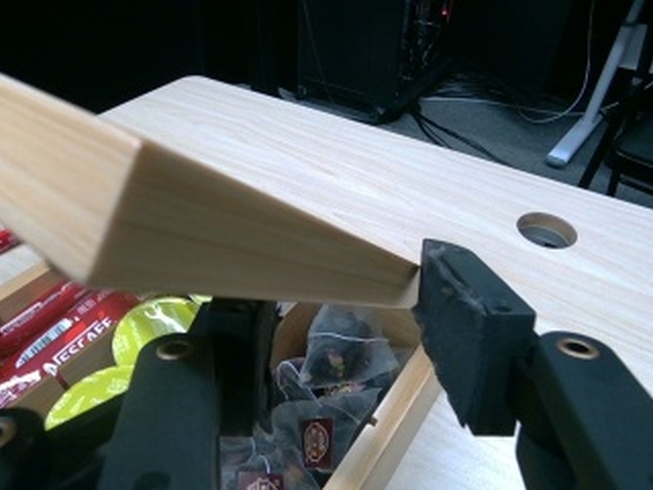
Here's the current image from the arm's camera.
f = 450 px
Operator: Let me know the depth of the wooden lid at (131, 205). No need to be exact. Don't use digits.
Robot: Four centimetres.
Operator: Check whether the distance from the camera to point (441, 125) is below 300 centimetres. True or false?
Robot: True.
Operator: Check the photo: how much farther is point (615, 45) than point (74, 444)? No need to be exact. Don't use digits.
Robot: One hundred fifty-nine centimetres.
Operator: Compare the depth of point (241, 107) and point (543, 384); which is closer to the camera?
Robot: Point (543, 384).
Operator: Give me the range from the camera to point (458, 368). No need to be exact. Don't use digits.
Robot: Eight centimetres.
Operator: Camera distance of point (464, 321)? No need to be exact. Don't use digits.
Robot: Eight centimetres.
